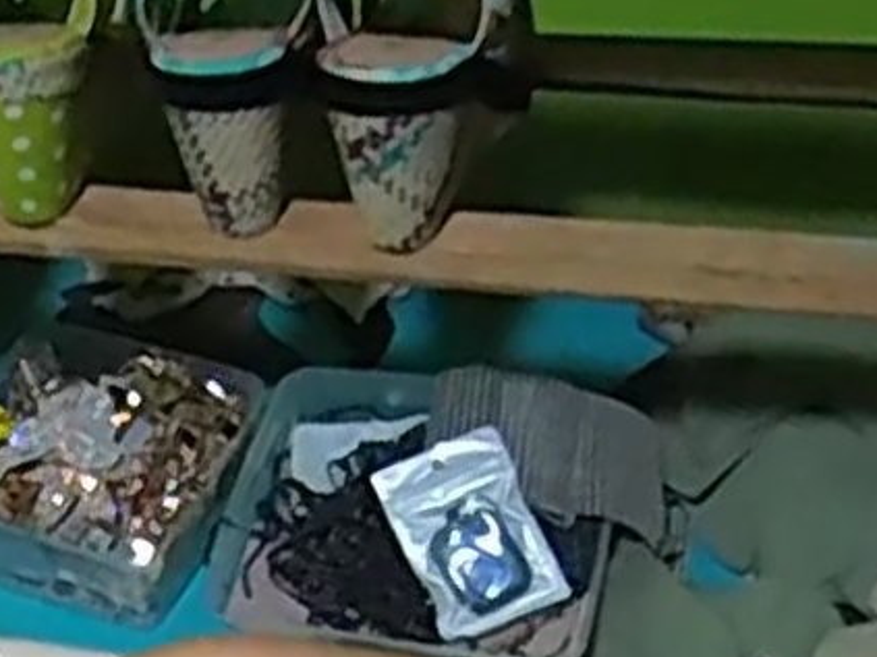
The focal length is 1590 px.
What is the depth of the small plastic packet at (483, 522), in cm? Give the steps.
Endpoints: (430, 446), (512, 625)
Actual size ≈ 10.1 cm
Size in pixels = √((512 − 430)² + (625 − 446)²) = 197 px
Distance from the camera = focal length × actual size / size in pixels = 1590 × 10.1 / 197 = 81.5 cm
